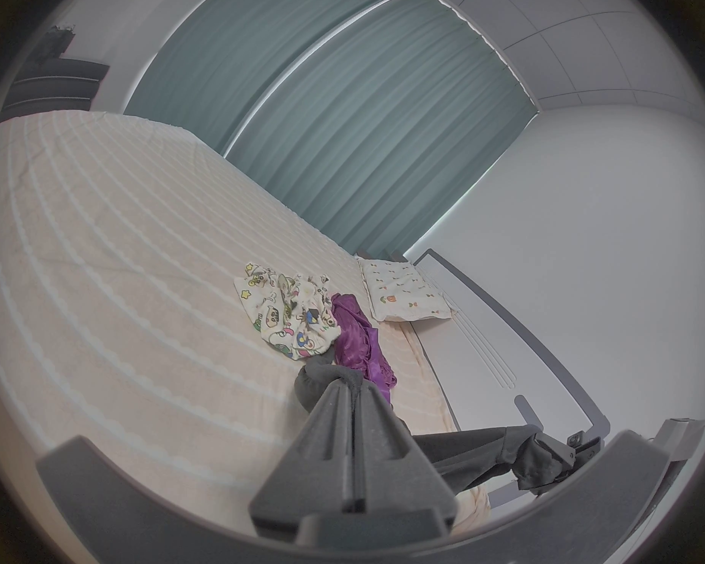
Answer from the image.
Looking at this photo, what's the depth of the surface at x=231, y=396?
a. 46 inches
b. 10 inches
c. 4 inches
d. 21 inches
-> b. 10 inches
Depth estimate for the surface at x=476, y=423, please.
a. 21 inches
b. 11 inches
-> a. 21 inches
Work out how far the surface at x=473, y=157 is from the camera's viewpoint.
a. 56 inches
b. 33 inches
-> a. 56 inches
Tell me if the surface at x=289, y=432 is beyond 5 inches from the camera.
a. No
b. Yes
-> b. Yes
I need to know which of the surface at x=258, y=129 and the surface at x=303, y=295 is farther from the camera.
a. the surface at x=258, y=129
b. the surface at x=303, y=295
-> a. the surface at x=258, y=129
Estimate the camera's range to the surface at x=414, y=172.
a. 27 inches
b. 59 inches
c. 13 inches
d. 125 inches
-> b. 59 inches
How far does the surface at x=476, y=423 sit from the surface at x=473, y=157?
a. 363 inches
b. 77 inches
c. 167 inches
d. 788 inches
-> b. 77 inches
